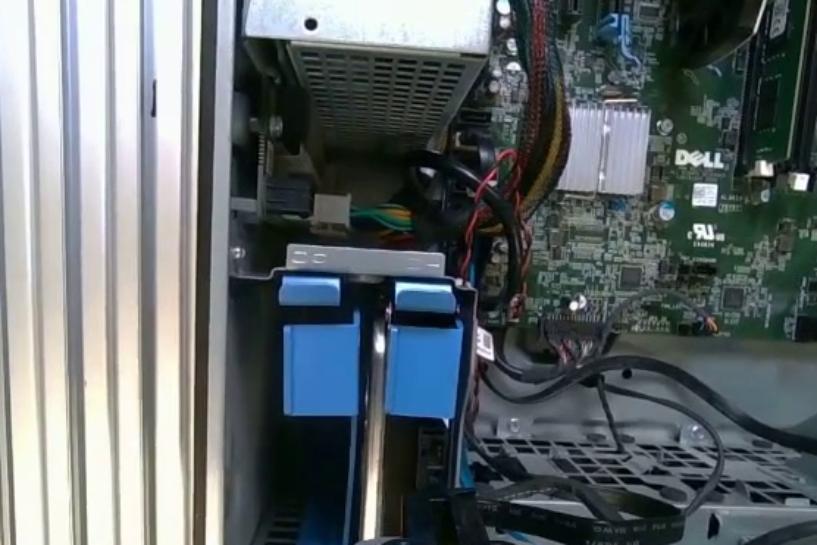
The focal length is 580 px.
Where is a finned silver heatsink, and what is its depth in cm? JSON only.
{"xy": [609, 134], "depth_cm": 29.2}
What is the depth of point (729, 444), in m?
0.322
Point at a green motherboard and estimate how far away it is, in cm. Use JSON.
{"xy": [763, 248], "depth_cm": 31.1}
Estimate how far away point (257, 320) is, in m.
0.175
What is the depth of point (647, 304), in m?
0.310
